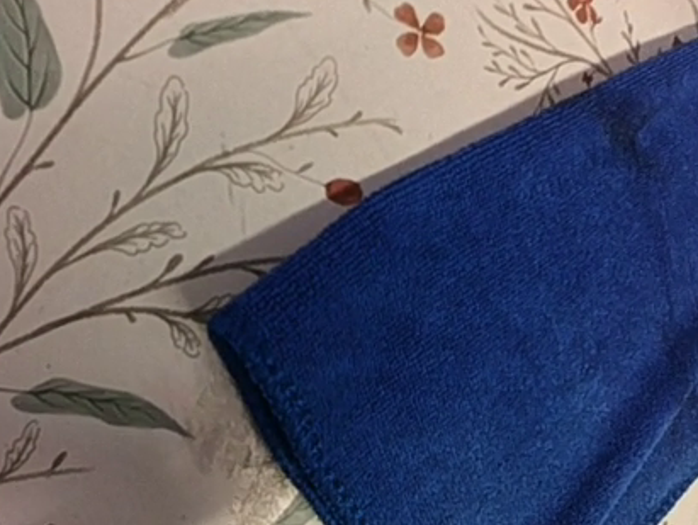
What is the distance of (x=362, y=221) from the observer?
115 mm

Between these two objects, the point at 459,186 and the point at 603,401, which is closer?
the point at 459,186

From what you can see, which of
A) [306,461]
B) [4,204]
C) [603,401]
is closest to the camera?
[4,204]

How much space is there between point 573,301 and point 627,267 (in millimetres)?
23

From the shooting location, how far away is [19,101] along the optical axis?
92 millimetres

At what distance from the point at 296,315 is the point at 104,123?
0.170 feet

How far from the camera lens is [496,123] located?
0.134 meters

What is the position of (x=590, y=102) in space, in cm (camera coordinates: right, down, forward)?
(6.3, -4.2, 13.8)

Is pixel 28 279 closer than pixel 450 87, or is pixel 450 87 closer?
pixel 28 279

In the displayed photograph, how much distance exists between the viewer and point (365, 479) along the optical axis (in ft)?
0.392

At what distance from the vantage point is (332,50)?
4.56 inches

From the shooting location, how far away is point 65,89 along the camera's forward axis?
95 mm

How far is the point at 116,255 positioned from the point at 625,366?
0.444 ft

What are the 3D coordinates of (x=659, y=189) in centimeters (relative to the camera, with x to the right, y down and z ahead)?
(9.2, -2.2, 15.4)

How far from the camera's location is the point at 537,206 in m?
0.134

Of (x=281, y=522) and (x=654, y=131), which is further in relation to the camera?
(x=654, y=131)

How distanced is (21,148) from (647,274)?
0.159m

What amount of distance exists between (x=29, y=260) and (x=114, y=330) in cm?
2.1

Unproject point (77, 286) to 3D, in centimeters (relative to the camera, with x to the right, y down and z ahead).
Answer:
(-5.0, 0.4, 9.8)

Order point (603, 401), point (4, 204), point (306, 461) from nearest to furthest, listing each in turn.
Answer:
point (4, 204) < point (306, 461) < point (603, 401)

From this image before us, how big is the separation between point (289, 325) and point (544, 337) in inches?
2.60

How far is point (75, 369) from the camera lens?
9.9 centimetres

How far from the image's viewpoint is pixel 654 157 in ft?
0.501
